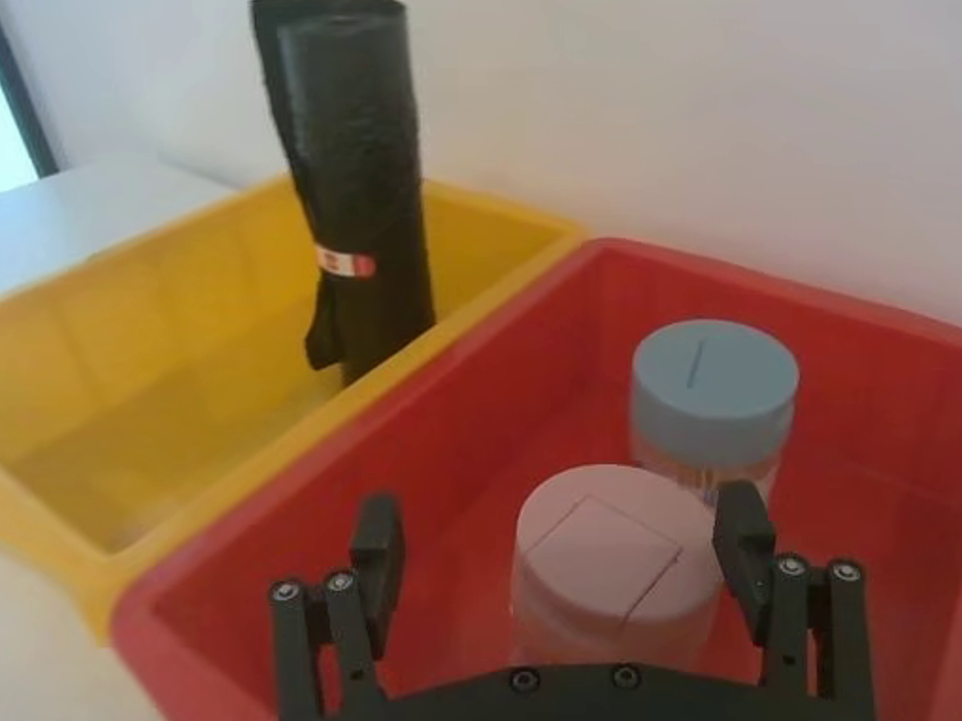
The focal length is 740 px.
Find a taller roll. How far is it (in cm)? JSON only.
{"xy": [334, 50], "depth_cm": 25.0}
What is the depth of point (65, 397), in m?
0.33
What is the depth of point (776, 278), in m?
0.29
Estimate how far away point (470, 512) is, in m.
0.29
